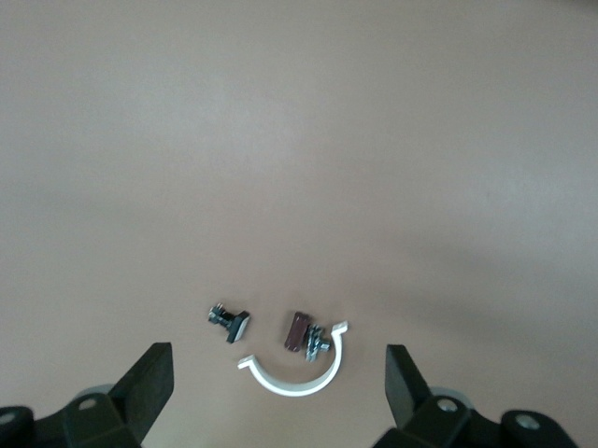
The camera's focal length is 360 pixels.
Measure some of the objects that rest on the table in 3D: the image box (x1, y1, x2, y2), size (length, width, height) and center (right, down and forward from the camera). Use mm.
metal screw: [306, 325, 332, 362], [61, 38, 19], [34, 200, 606] mm

